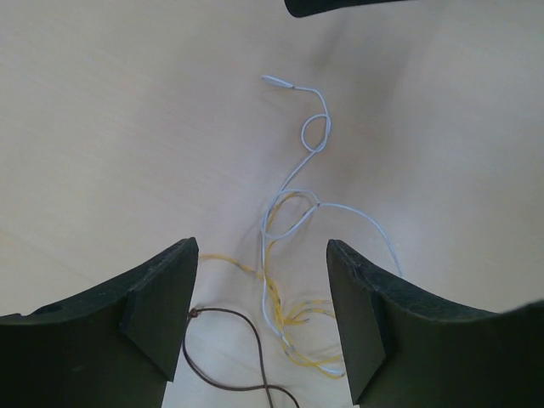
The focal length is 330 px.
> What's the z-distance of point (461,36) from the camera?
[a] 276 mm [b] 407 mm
a
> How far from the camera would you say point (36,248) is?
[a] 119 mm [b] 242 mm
b
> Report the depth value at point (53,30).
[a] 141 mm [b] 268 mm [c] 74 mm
b
